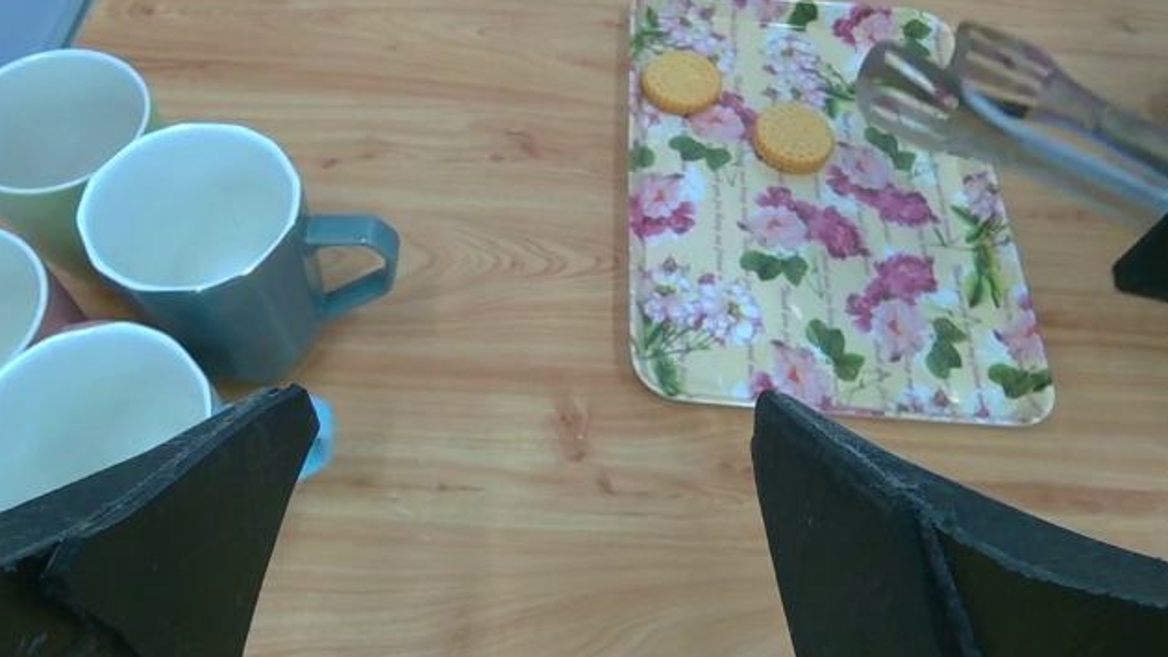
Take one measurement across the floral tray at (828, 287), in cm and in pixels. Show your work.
Real size ≈ 21.3 cm
Opposite edges: (630, 194), (1005, 215)
Size in pixels = √((1005 - 630)² + (215 - 194)²) = 376 px
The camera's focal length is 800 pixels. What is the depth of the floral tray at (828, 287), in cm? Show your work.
Distance from the camera = focal length · real size / size in pixels = 800 · 21.3 / 376 = 45.3 cm
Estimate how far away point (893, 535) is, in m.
0.094
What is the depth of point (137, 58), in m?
0.494
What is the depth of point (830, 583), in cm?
11.2
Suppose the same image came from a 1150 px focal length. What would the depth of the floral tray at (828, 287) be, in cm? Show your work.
Distance from the camera = focal length · real size / size in pixels = 1150 · 21.3 / 376 = 65.1 cm
